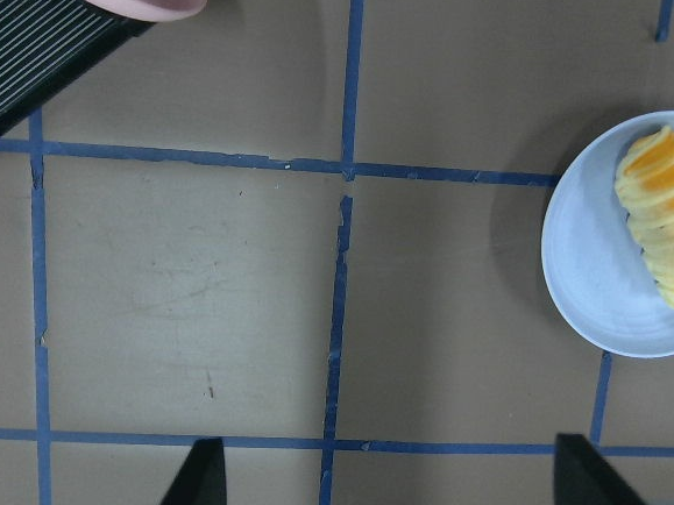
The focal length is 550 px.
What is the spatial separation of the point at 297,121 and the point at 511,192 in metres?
0.183

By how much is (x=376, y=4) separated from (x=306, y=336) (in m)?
0.270

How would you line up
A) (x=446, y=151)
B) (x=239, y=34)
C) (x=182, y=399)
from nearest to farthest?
(x=239, y=34) < (x=446, y=151) < (x=182, y=399)

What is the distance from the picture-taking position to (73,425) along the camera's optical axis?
471 mm

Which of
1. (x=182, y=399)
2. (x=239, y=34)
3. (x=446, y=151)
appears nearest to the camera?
(x=239, y=34)

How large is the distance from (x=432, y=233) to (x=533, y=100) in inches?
5.20

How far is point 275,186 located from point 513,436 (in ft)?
1.020

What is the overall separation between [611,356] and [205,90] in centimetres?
41.4

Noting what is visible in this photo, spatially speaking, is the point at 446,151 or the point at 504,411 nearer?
the point at 446,151

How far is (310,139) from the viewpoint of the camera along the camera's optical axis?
42.8 cm

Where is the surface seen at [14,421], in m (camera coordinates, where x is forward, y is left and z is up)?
(0.467, 0.274, -0.144)

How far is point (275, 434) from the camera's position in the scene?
481 mm

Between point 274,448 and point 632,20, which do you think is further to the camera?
point 274,448

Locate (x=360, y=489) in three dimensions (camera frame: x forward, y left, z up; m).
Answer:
(0.496, -0.021, -0.216)

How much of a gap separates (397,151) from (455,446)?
0.270 meters

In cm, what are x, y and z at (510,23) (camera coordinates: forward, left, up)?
(41.6, -13.3, 17.6)

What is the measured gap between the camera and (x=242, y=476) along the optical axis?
0.486 m

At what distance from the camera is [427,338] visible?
0.469 m

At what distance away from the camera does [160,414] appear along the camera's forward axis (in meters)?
0.472

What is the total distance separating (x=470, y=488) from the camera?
502mm

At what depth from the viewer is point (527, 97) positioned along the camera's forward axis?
0.429 metres

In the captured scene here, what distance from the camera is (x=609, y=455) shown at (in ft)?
1.650

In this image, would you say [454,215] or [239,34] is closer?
[239,34]
